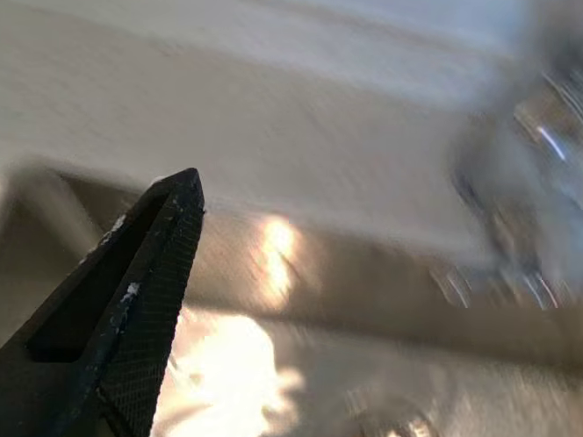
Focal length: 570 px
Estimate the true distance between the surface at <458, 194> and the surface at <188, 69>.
Around 19.0 centimeters

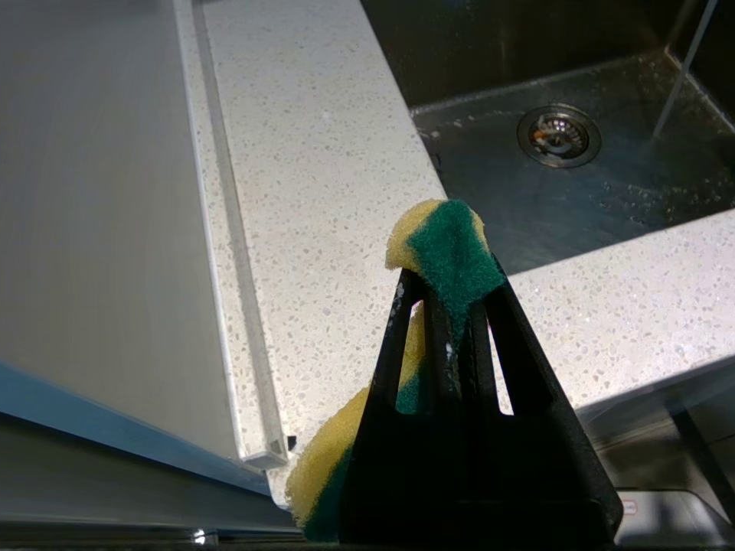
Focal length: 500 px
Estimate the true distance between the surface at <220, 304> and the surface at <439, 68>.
Around 50.1 centimeters

